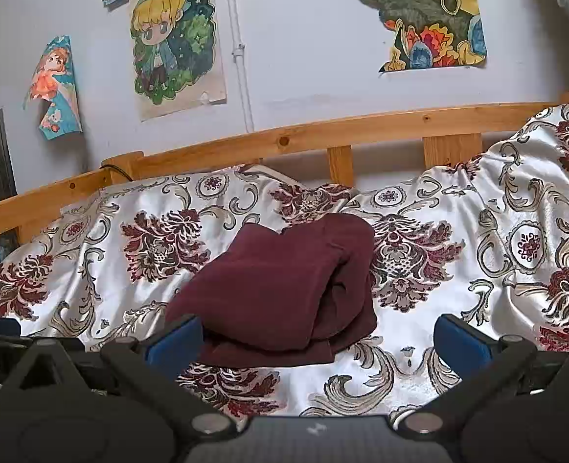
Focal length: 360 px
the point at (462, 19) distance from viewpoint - 60 cm
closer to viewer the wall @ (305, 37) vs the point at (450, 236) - The point at (450, 236)
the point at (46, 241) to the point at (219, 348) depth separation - 19 cm
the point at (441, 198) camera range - 54 cm
